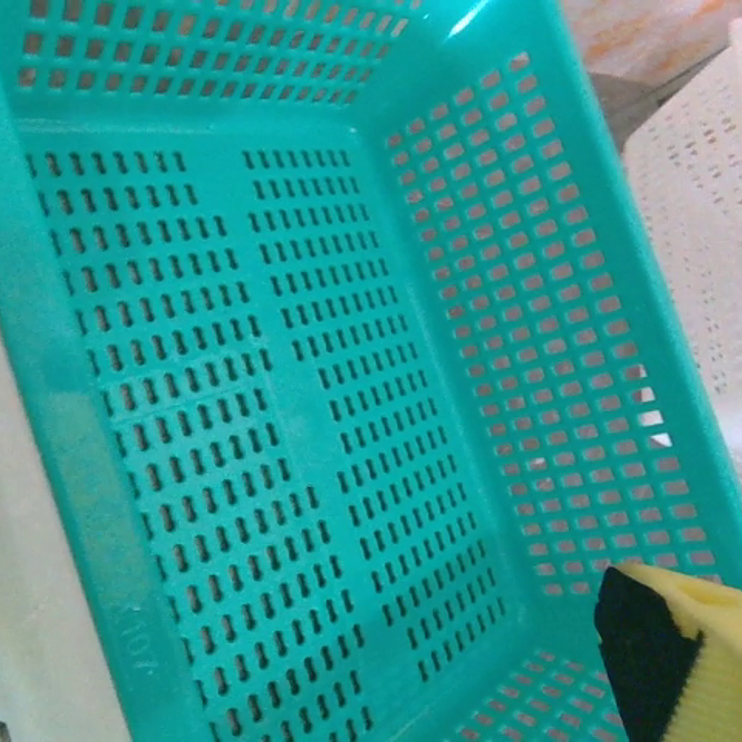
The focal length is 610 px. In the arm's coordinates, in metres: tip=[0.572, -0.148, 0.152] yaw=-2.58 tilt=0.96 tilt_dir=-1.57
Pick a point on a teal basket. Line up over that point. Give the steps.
Teal basket: pixel (362, 393)
Going straight down, the gripper lands at: (58, 586)
Error right in the picture ≈ 0.130 m
Error up in the picture ≈ 0.083 m
Picture right, in the arm's axes = (cos(yaw), sin(yaw)) = (cos(-2.58), sin(-2.58)) = (-0.846, -0.533)
Picture up, in the arm's axes = (-sin(yaw), cos(yaw)) = (0.533, -0.846)
Move = error right × picture right + error up × picture up = 0.130 × (-0.846, -0.533) + 0.083 × (0.533, -0.846) = (-0.066, -0.140) m
New position = tip + move = (0.572, -0.148) + (-0.066, -0.140) = (0.506, -0.288) m
Distance to move = √((-0.066)² + (-0.140)²) = 0.155 m
Lined up before moving (within 0.02 m)? 0.155 ≥ 0.02, so no
